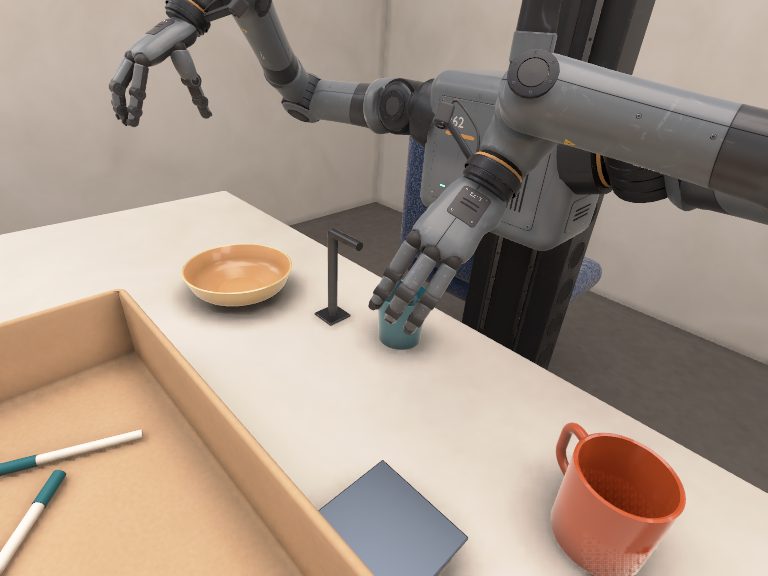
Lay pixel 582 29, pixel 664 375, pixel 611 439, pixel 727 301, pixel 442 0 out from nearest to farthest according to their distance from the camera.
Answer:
pixel 611 439 → pixel 582 29 → pixel 664 375 → pixel 727 301 → pixel 442 0

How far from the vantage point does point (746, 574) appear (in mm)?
413

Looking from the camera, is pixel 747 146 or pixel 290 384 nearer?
pixel 747 146

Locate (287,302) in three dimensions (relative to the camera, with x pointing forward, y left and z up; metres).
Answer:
(0.760, 0.166, -0.025)

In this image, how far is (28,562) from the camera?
37.6cm

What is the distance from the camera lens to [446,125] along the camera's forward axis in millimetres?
505

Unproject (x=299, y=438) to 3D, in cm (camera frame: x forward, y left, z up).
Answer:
(51.5, 9.8, -17.5)

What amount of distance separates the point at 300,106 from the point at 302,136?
1.800 m

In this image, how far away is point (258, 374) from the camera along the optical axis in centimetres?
60.3

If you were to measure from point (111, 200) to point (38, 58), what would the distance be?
0.607 m

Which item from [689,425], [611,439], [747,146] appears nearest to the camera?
[747,146]

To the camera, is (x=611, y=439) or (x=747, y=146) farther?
(x=611, y=439)

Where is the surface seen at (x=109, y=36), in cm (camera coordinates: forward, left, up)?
(183.0, 113.6, 104.1)

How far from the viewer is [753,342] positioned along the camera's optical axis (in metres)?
1.918

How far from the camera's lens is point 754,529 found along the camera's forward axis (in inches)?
17.80

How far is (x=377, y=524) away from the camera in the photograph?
0.395 meters

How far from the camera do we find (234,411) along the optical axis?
0.545 meters

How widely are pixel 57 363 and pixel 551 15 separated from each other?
82.2cm

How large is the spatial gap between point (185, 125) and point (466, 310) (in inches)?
71.34

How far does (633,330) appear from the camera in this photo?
207.3 cm

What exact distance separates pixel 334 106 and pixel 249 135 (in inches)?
66.77

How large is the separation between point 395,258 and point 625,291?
7.039 feet

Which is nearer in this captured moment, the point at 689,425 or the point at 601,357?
the point at 689,425
